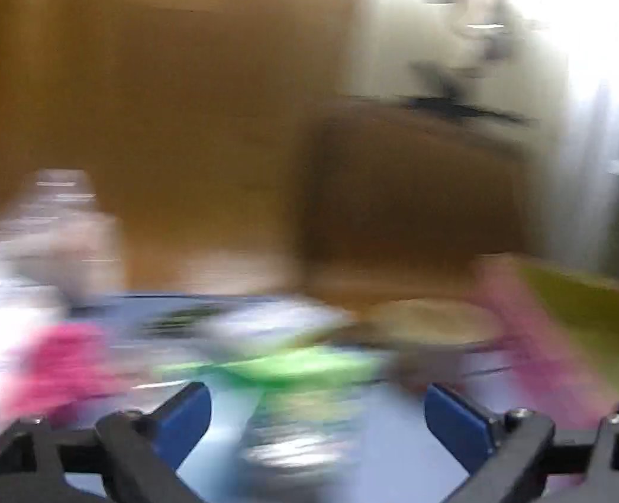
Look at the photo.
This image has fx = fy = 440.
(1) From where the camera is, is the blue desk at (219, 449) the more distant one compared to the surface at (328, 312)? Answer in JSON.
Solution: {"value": false}
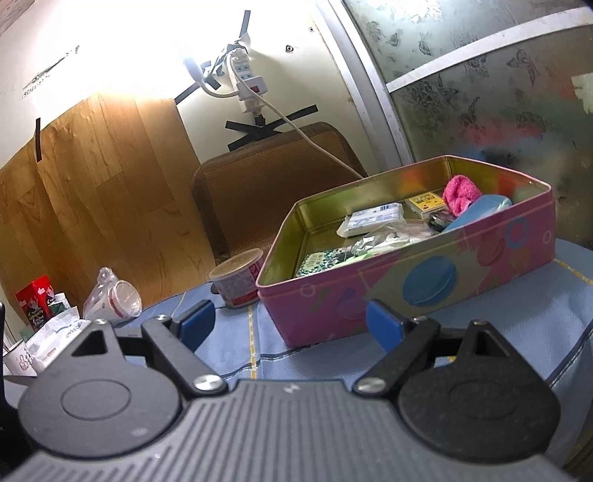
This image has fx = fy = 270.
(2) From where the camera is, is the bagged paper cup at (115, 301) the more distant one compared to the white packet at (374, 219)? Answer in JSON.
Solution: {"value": true}
